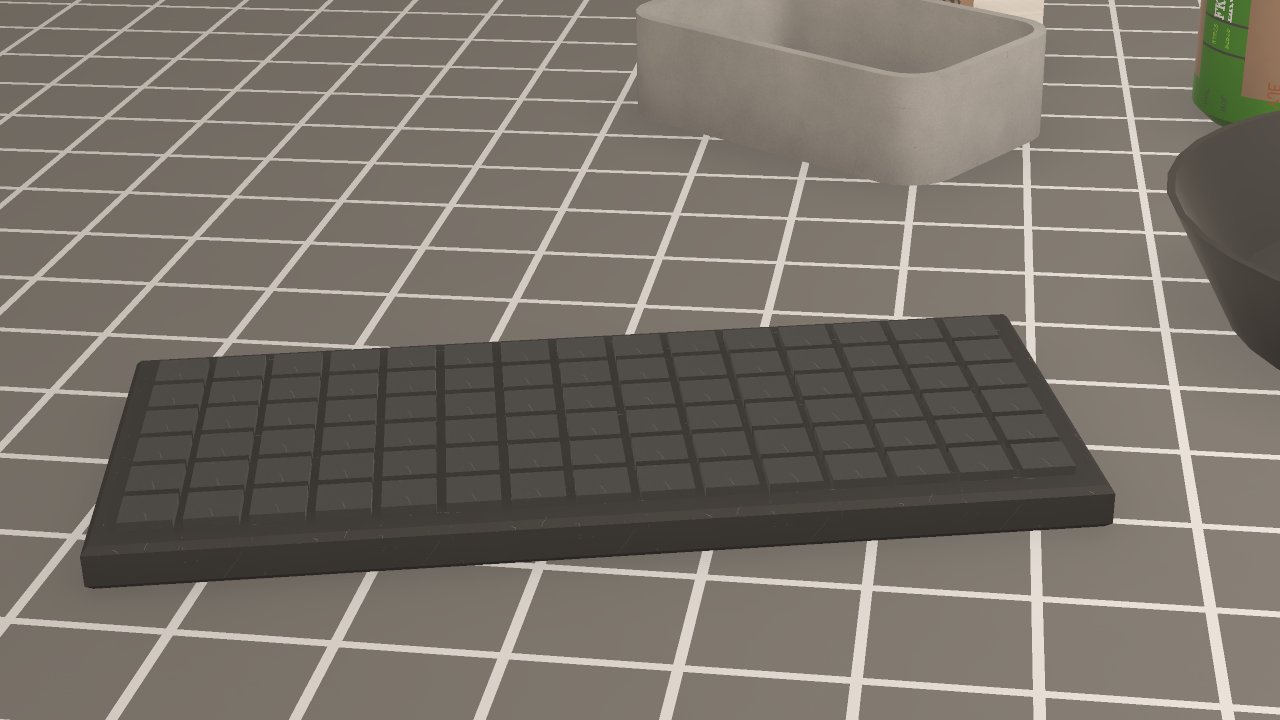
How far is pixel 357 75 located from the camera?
3.451 feet

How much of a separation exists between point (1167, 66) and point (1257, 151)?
0.226m

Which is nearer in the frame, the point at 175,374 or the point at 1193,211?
the point at 175,374

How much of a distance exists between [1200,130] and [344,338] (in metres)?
0.417

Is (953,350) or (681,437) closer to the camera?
(681,437)

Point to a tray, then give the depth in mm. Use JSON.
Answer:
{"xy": [844, 95], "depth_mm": 897}

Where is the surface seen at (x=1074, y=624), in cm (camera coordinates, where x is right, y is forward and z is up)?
(12.0, 58.2, -7.3)

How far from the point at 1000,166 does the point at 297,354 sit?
349 mm

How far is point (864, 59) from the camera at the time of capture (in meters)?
1.016

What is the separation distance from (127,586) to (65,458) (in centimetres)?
8.9

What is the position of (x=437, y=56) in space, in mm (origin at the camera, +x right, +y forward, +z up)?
(-103, 1079, 155)

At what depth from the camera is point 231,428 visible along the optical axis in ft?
2.175

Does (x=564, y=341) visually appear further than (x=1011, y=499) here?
Yes

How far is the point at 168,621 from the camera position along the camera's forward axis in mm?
593

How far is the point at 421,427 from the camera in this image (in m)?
0.661

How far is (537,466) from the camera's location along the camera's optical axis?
0.636 metres

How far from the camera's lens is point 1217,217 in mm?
796

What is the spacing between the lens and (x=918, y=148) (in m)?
0.889
